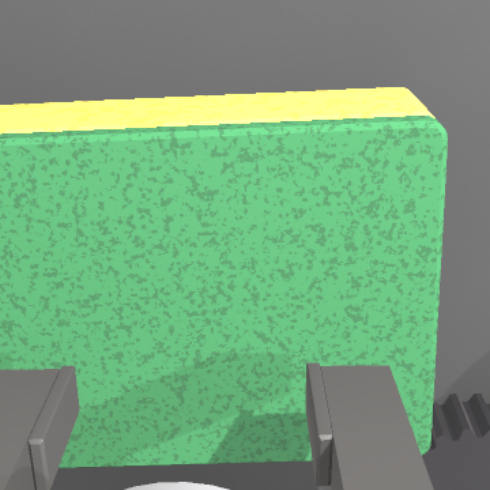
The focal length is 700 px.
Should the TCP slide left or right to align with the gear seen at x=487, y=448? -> Right
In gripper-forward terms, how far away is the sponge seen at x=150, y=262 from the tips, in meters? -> 0.016 meters
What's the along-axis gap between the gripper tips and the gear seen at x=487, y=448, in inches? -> 1.3 inches
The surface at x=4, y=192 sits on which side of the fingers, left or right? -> Left
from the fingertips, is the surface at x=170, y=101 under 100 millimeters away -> Yes
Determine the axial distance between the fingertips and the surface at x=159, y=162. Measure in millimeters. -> 15 millimeters
